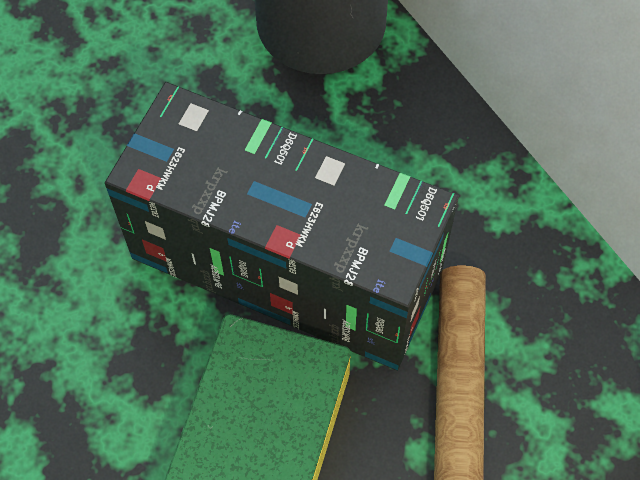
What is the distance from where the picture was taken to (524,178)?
673mm

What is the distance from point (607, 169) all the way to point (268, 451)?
23.2cm

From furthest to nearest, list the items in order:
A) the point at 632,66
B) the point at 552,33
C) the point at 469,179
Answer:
the point at 469,179
the point at 552,33
the point at 632,66

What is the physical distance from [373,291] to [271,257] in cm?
5.4

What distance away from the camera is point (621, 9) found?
522 mm

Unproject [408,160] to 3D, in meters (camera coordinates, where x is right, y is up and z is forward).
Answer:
(0.052, 0.047, 0.679)

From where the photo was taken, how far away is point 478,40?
662mm

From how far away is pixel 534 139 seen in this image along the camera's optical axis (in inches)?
26.22

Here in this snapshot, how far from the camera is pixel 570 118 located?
616 millimetres

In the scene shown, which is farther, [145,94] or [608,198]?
[145,94]

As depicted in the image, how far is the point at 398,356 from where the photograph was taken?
1.974 ft

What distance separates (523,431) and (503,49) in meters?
0.210

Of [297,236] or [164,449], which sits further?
[164,449]

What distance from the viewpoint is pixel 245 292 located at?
2.028ft

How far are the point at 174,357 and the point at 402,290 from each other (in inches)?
5.91

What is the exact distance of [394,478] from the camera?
0.597 meters

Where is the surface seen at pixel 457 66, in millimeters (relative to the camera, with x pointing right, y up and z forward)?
(84, 106, 704)

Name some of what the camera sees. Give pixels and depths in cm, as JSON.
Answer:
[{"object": "box", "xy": [282, 223], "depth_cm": 55.8}]
